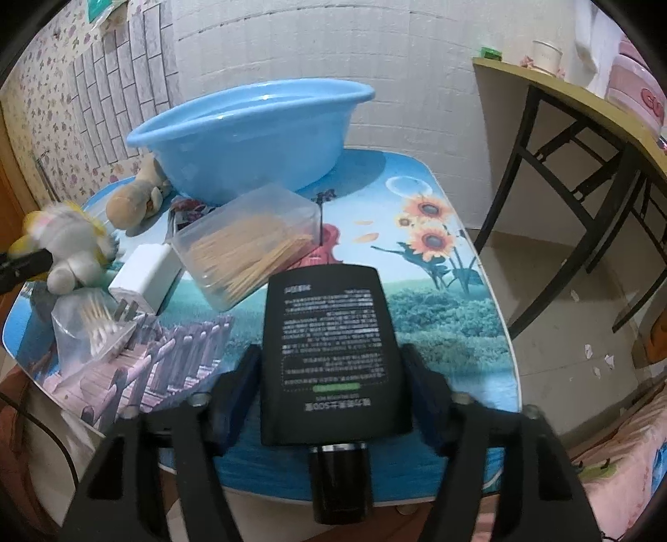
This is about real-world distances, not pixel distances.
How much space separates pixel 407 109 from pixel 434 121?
0.09 m

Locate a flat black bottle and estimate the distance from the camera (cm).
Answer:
[329,350], 10.2 cm

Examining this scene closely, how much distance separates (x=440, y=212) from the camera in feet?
0.68

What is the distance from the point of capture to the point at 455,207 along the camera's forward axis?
84.5 cm

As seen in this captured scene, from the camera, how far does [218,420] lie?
0.07 m

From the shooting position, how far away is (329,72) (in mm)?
532

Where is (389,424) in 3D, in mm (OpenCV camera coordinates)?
(22, 52, 81)

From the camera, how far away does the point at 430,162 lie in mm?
726

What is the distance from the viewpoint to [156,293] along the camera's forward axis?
138 millimetres

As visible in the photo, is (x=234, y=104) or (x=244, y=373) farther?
(x=234, y=104)

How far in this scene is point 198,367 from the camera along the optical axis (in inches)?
4.68

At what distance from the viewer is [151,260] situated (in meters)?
0.14

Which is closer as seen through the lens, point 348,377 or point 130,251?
point 348,377

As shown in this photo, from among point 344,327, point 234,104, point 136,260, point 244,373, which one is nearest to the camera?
point 244,373

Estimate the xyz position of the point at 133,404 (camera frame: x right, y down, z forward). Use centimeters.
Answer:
(-11.1, 6.9, 9.9)

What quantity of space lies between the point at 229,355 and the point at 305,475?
0.07 m

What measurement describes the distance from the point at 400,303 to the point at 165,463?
158mm

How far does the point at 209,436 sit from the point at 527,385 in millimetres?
887

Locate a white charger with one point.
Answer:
[146, 274]
